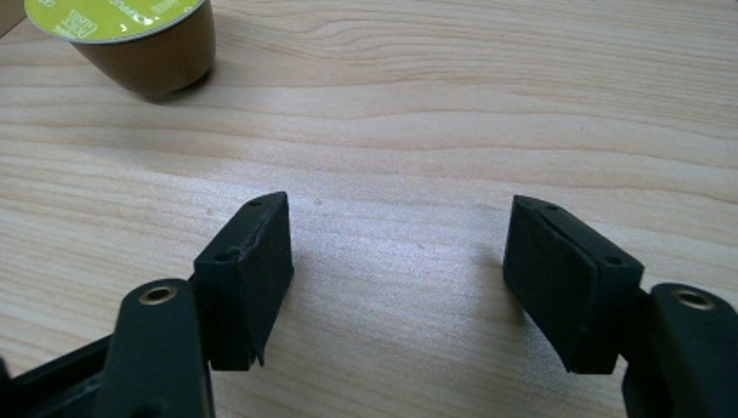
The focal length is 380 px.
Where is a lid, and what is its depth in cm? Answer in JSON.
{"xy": [80, 21], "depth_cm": 10.3}
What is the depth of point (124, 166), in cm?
12.3
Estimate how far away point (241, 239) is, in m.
0.071
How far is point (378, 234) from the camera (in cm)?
11.3
